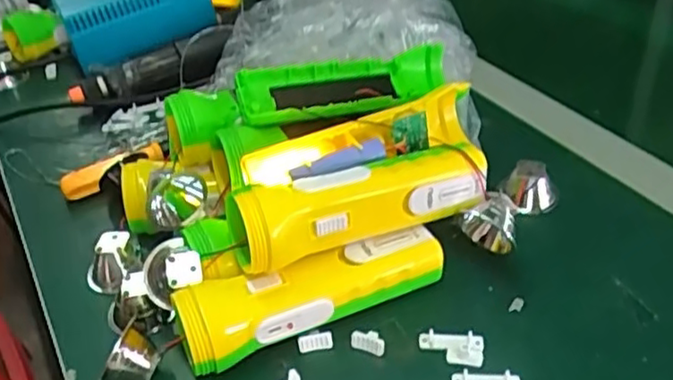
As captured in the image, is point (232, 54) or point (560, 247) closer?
point (560, 247)

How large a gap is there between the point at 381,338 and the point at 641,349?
0.149m

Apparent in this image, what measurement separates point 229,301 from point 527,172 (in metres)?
0.232

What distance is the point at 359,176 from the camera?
407mm

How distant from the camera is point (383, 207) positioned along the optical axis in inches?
15.93

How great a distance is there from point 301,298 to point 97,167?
0.235 meters

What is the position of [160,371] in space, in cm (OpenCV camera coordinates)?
(-10.4, 10.7, 39.7)

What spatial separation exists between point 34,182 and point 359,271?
0.308 m

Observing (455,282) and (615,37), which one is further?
(615,37)

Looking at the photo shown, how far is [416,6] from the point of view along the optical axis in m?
0.633

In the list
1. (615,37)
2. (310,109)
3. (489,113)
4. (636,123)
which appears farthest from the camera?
(636,123)

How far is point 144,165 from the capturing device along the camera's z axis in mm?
478

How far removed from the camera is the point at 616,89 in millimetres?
1120

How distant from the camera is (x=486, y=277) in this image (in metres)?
0.431

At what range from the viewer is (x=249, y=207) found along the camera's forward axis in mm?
377

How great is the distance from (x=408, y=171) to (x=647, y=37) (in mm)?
770

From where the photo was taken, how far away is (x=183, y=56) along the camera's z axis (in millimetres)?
651

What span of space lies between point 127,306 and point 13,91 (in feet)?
1.267

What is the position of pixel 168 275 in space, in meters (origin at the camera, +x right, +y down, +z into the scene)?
(-0.099, 0.050, 0.395)

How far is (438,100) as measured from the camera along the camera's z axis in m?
0.456

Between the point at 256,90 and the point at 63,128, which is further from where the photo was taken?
the point at 63,128

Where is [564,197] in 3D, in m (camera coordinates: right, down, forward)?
(0.166, 0.006, 0.487)

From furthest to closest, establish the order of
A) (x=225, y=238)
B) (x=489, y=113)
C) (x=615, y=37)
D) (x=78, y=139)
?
1. (x=615, y=37)
2. (x=78, y=139)
3. (x=489, y=113)
4. (x=225, y=238)
